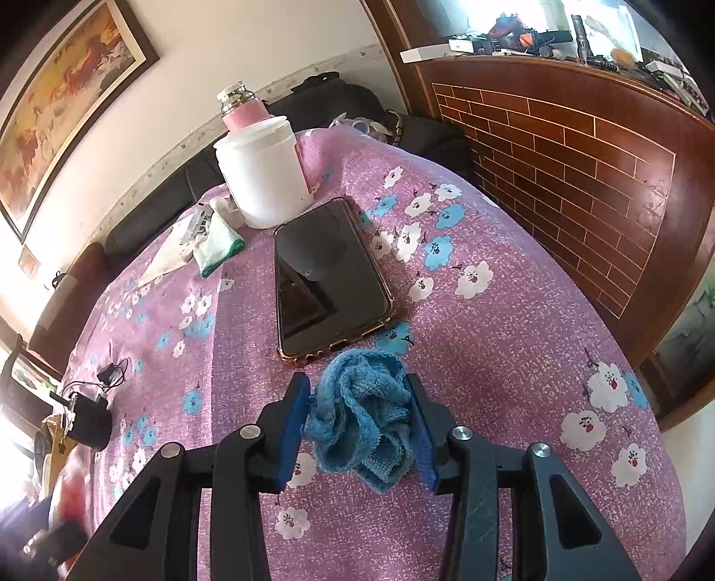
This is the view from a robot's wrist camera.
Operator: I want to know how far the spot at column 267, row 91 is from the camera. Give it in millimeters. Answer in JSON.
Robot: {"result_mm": 1124}
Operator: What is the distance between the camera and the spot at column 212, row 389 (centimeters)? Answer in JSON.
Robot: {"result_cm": 17.3}
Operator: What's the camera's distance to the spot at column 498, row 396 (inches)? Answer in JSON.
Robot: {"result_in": 3.9}
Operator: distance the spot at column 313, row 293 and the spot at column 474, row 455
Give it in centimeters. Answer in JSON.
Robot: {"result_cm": 14.3}
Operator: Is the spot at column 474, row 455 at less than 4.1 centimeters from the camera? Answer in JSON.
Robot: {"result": false}
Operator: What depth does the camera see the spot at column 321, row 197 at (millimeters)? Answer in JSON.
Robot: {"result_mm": 270}
